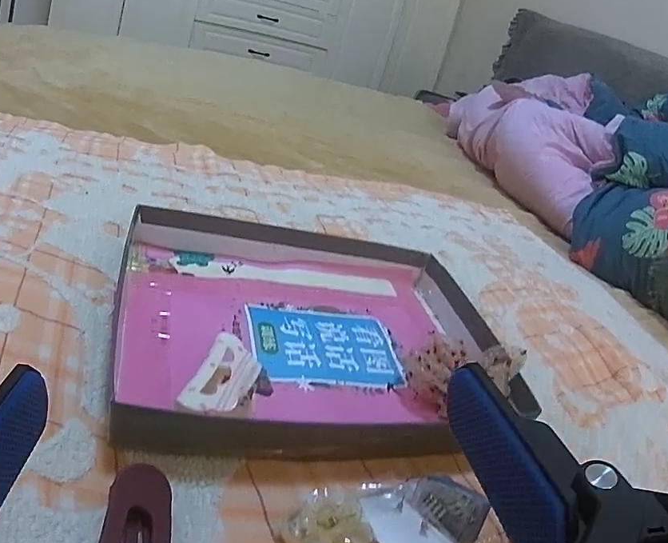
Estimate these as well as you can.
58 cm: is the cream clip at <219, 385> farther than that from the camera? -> No.
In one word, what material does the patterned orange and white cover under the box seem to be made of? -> Fabric
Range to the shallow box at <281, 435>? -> 26.2 cm.
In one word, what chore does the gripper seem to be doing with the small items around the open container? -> Tidying
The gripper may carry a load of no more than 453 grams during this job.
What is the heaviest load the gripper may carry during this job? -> The gripper may carry at most 453 grams.
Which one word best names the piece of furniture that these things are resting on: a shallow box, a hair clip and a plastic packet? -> Bed
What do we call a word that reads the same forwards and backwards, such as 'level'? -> A word that reads the same both ways is called a palindrome.
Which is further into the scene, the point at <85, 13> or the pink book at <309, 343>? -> The point at <85, 13>.
